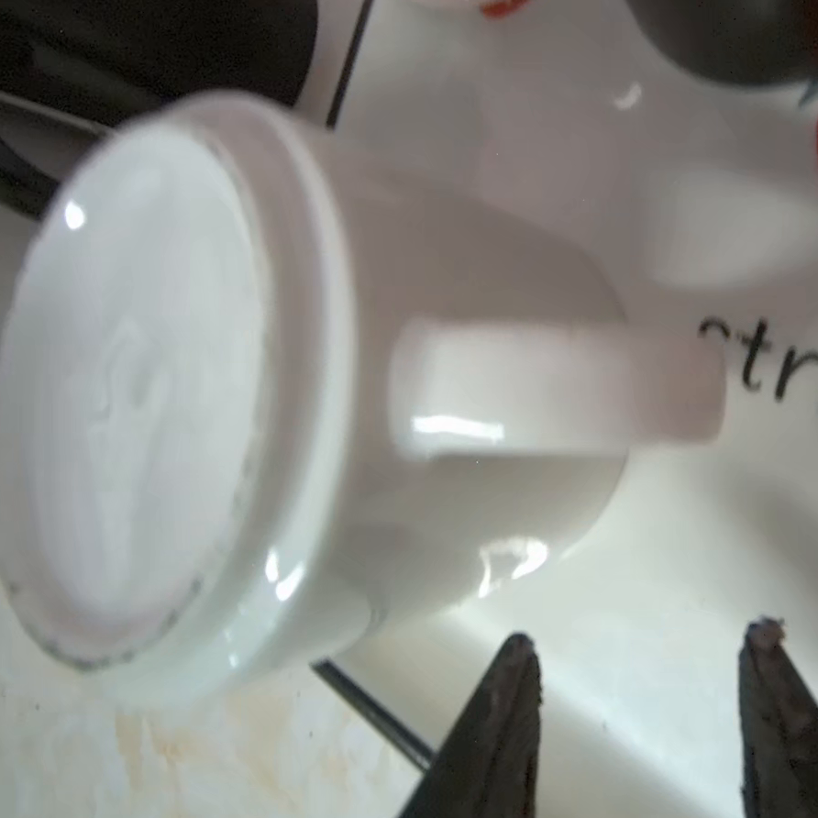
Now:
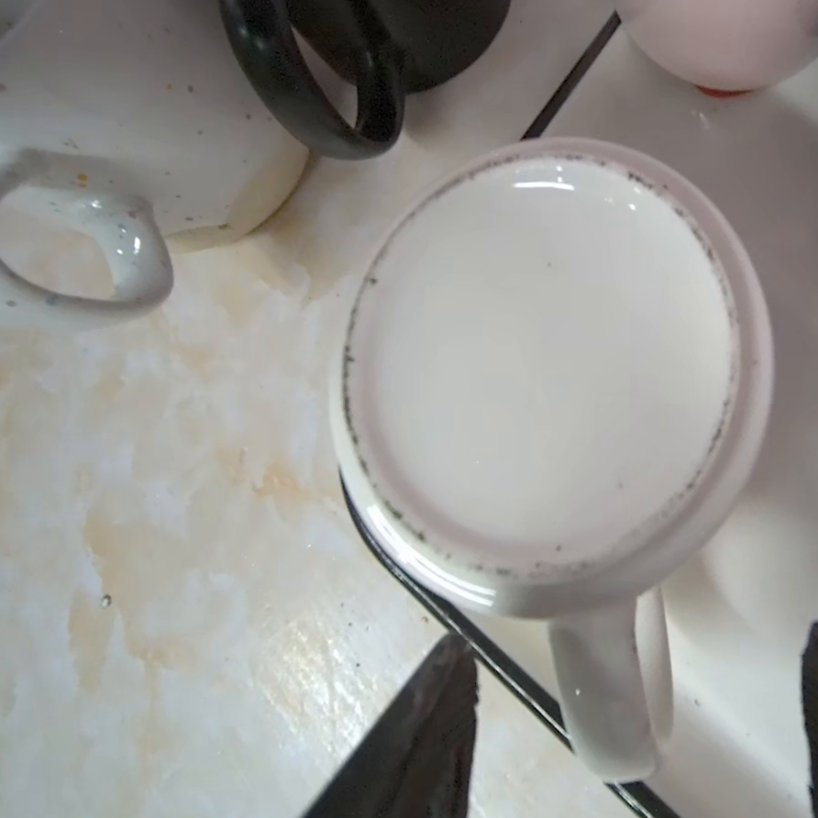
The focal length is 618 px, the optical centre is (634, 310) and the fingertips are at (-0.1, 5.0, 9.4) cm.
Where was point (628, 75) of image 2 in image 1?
[406, 37]
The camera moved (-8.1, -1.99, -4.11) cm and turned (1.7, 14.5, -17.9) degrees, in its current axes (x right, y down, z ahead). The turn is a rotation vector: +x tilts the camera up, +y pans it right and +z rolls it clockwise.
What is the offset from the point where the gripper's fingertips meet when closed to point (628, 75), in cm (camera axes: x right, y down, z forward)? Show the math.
In image 1: (406, 37)
Lens distortion: small
Without the rotation = (406, 37) rotated by (-1.7, -14.5, 17.9) degrees = (323, -60)
Parallax in x = 323 - 628 = -305 px
Pixels from centre = 323 - 634 = -311 px
Depth = (focal length * move right - pixels from centre * move ahead) / parallax = (618 * (-8.1) - (-311) * (-4.11)) / (-305) = (-5005.8 - 1278.21) / (-305) = -6284.01 / (-305) = 20.6 cm
Right of the camera: about -0.2 cm
Down from the camera: about -7.3 cm
From the fingertips = (right, down, depth) - fingertips = (-0.2, -7.3, 20.6) - (-0.1, 5.0, 9.4) = (-0.1, -12.3, 11.2) cm
If I closed now, would that point be between the fingertips? no
